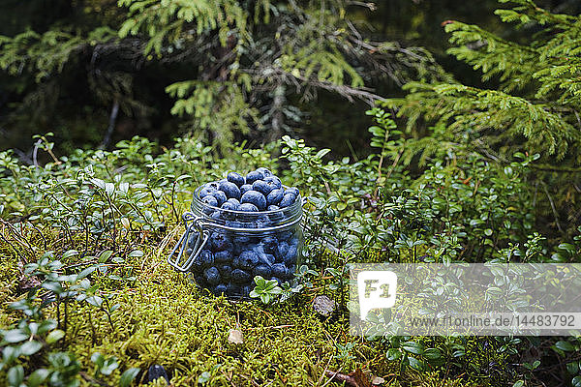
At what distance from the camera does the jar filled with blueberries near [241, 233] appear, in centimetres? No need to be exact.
I'd say 53 centimetres.
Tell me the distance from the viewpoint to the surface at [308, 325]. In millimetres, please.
The camera is 544 millimetres from the surface at [308, 325].
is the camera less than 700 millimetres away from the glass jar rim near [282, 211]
Yes.
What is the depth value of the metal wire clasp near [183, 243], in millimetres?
Depth: 568 millimetres.
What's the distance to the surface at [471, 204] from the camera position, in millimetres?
Around 666 millimetres.
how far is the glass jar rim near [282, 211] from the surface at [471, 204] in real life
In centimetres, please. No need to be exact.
My estimate is 25 centimetres.
